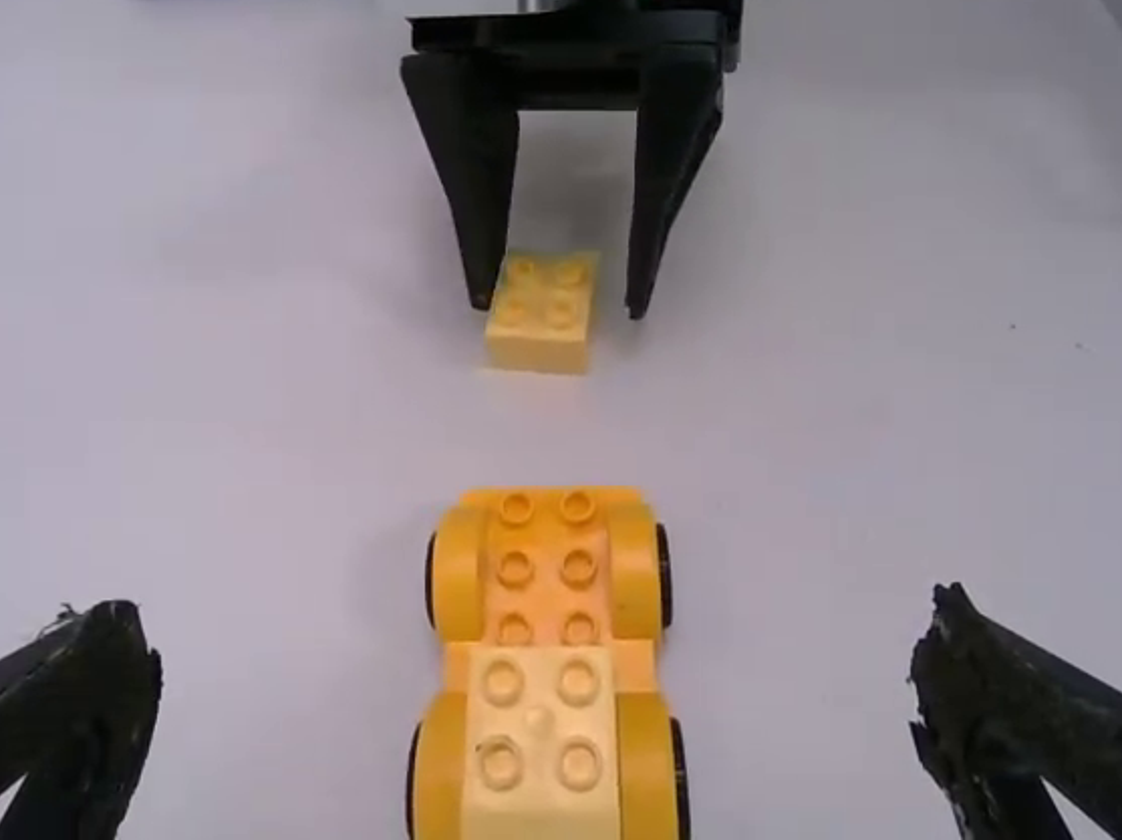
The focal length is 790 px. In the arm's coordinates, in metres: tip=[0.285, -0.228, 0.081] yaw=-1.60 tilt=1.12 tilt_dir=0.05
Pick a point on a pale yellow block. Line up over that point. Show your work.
Pale yellow block: at (548, 784)
Spot straight below the gripper: (594, 775)
Error right in the image ≈ -0.009 m
Error up in the image ≈ -0.001 m
Image right, in the arm's axes = (cos(yaw), sin(yaw)) = (cos(-1.60), sin(-1.60)) = (-0.029, -1.000)
Image up, in the arm's axes = (-sin(yaw), cos(yaw)) = (1.000, -0.029)
Move = error right · image right + error up · image up = -0.009 · (-0.029, -1.000) + (-0.001) · (1.000, -0.029) = (-0.001, 0.009) m
Goal = tip + move = (0.285, -0.228) + (-0.001, 0.009) = (0.284, -0.219) m
Length of the move = √((-0.001)² + 0.009²) = 0.009 m
Lined up before the move (within 0.02 m)? 0.009 < 0.02, so yes
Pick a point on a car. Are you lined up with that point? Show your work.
Car: at (544, 679)
Spot straight below the gripper: (594, 775)
Error right in the image ≈ -0.010 m
Error up in the image ≈ 0.020 m
Image right, in the arm's axes = (cos(yaw), sin(yaw)) = (cos(-1.60), sin(-1.60)) = (-0.029, -1.000)
Image up, in the arm's axes = (-sin(yaw), cos(yaw)) = (1.000, -0.029)
Move = error right · image right + error up · image up = -0.010 · (-0.029, -1.000) + 0.020 · (1.000, -0.029) = (0.020, 0.009) m
Goal = tip + move = (0.285, -0.228) + (0.020, 0.009) = (0.305, -0.219) m
Length of the move = √(0.020² + 0.009²) = 0.022 m
Lined up (within 0.02 m)? 0.022 ≥ 0.02, so no
